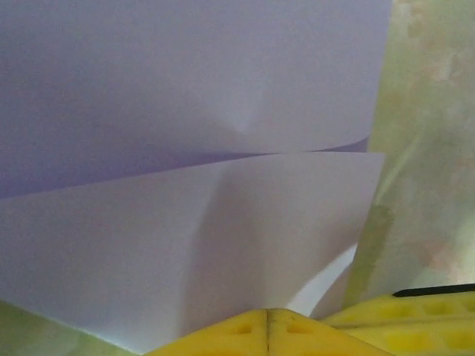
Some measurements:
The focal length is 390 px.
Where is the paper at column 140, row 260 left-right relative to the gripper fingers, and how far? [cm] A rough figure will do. left by 2
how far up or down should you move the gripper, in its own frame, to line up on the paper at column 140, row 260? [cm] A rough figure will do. up by 3
